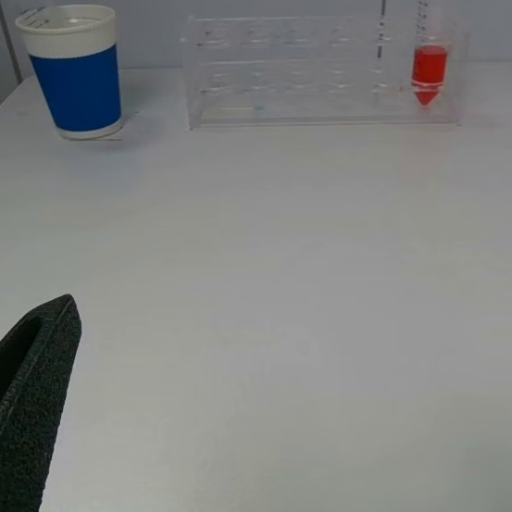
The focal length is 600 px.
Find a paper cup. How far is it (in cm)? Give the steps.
Location: (68, 33)
Edge pixels: (36, 74), (117, 69)
Size in pixels = √((117 − 36)² + (74 − 69)²) = 81 px
Real size ≈ 6.5 cm
Depth = focal length × real size / size in pixels = 600 × 6.5 / 81 = 48.1 cm
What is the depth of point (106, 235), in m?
0.401
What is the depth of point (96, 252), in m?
0.386
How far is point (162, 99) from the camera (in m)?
0.588
